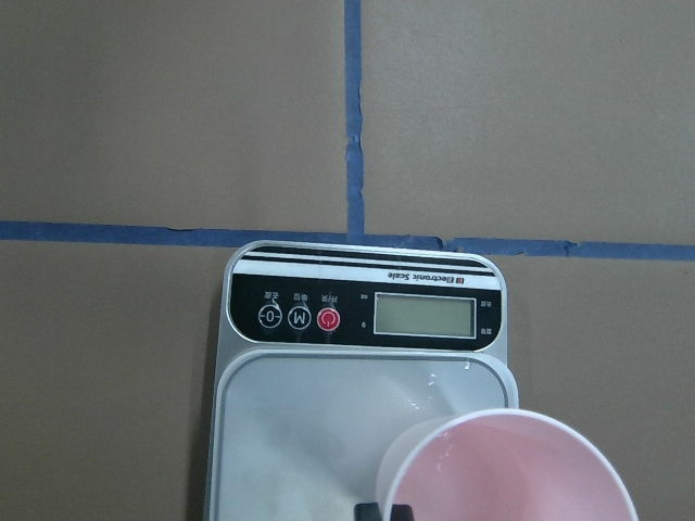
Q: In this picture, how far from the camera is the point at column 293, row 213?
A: about 28.2 cm
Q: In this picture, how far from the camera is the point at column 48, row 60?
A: about 27.7 cm
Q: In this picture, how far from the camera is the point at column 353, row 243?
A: about 28.4 cm
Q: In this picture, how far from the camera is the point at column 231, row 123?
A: about 28.5 cm
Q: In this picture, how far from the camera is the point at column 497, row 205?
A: about 29.8 cm
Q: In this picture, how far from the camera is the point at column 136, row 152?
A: about 27.6 cm
